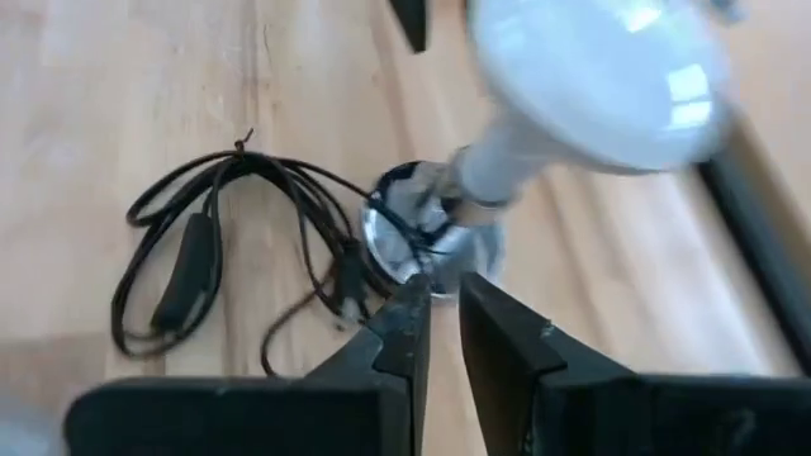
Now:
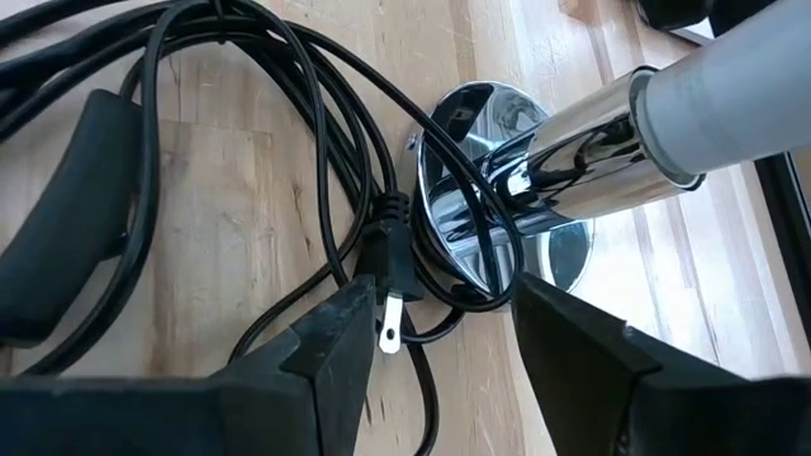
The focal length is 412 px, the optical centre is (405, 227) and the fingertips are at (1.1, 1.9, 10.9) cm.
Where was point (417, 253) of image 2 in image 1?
[373, 273]
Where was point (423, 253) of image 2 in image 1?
[375, 275]
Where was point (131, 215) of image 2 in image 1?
[211, 272]
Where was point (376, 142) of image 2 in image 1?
[338, 213]
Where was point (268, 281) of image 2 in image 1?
[282, 300]
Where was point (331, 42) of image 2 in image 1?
[307, 164]
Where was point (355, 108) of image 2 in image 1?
[326, 195]
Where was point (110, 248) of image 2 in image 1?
[203, 286]
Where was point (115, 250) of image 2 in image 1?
[205, 288]
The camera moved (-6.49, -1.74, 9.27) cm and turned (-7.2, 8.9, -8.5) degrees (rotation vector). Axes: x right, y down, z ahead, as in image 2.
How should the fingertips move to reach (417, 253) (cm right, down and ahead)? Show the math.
Match in image 1: (373, 273)
Lens distortion: small
With the camera's turn undone = (373, 273) rotated by (7.2, -8.9, 8.5) degrees = (305, 211)
Disparity in x = 305 − 417 = -112 px
Pixels from centre = 305 − 405 = -100 px
Depth = (focal length × move right − pixels from centre × move ahead) / disparity = (412 × (-6.49) − (-100) × 9.27) / (-112) = (-2673.88 − (-927)) / (-112) = -1746.88 / (-112) = 15.6 cm
Right of the camera = (x − centre x) × depth / focal length = (417 − 405) × 15.6 / 412 = 0.5 cm
Down from the camera = (y − centre y) × depth / focal length = (253 − 227) × 15.6 / 412 = 1.0 cm
From the fingertips = (right, down, depth) − fingertips = (0.5, 1.0, 15.6) − (1.1, 1.9, 10.9) = (-0.6, -0.9, 4.7) cm
If I closed now, would that point be between the fingertips? no
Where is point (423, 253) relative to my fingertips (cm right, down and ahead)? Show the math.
Match in image 1: (375, 275)
Lens distortion: small
With the camera's turn undone = (375, 275) rotated by (7.2, -8.9, 8.5) degrees = (307, 214)
Disparity in x = 307 − 423 = -116 px
Pixels from centre = 307 − 405 = -98 px
Depth = (focal length × move right − pixels from centre × move ahead) / disparity = (412 × (-6.49) − (-98) × 9.27) / (-116) = (-2673.88 − (-908.46)) / (-116) = -1765.42 / (-116) = 15.2 cm
Right of the camera = (x − centre x) × depth / focal length = (423 − 405) × 15.2 / 412 = 0.7 cm
Down from the camera = (y − centre y) × depth / focal length = (253 − 227) × 15.2 / 412 = 1.0 cm
From the fingertips = (right, down, depth) − fingertips = (0.7, 1.0, 15.2) − (1.1, 1.9, 10.9) = (-0.4, -0.9, 4.3) cm
If I closed now, would that point be between the fingertips? no
